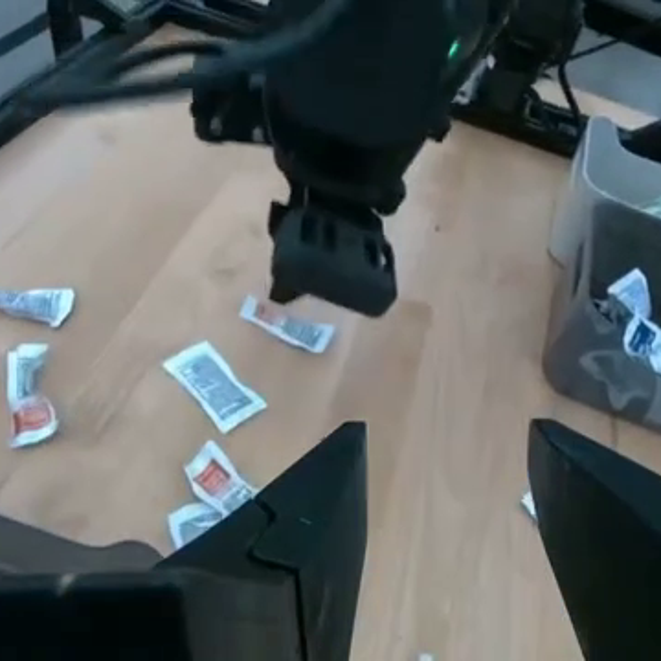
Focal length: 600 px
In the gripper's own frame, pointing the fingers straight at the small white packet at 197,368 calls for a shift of 13 cm to the left and 9 cm down.
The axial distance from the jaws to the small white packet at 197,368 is 23 cm.
